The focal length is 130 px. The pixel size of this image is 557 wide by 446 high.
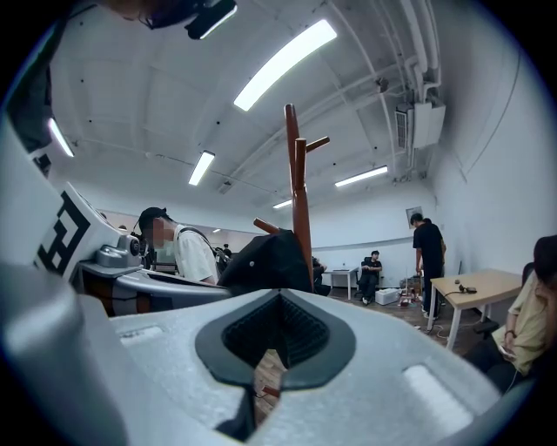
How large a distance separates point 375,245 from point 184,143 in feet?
17.389

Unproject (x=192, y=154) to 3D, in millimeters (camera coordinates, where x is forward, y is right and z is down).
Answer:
(2422, -1941, -1521)

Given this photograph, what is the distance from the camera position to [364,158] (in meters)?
2.583

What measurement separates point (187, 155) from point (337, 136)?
3.180 meters

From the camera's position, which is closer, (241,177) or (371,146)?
(371,146)

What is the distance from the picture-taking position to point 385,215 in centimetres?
310.5

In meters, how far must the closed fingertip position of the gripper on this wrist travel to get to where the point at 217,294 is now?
0.058

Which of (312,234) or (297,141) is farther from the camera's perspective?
(312,234)

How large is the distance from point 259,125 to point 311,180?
2.055 metres

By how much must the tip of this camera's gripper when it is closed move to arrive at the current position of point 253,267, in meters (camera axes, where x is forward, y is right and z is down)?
(0.071, -0.030, 0.010)

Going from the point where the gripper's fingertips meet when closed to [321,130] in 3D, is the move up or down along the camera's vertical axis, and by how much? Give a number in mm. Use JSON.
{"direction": "up", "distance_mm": 1704}

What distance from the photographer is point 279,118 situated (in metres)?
1.836

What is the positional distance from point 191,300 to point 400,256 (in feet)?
14.259

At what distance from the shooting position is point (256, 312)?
0.078 metres

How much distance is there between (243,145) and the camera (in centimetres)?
237.4

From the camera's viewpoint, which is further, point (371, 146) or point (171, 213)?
point (171, 213)

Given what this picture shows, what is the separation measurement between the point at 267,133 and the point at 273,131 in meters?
0.120

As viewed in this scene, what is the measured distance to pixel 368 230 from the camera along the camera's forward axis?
3363 millimetres

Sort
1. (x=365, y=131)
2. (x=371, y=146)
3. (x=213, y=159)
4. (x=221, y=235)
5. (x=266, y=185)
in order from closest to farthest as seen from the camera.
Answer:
1. (x=365, y=131)
2. (x=371, y=146)
3. (x=213, y=159)
4. (x=266, y=185)
5. (x=221, y=235)

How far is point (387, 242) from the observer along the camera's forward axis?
3017mm

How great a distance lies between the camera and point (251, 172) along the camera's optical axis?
3031 millimetres

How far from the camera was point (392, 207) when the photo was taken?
9.817 ft

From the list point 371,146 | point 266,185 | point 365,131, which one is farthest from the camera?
point 266,185

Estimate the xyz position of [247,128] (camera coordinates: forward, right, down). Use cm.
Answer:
(201.1, -57.4, -167.9)

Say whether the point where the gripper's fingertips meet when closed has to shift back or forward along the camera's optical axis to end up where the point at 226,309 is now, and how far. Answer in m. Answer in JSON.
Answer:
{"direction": "back", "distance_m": 0.034}

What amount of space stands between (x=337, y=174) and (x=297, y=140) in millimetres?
3595

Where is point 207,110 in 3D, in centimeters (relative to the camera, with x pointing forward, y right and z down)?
(155.9, -115.7, -180.3)
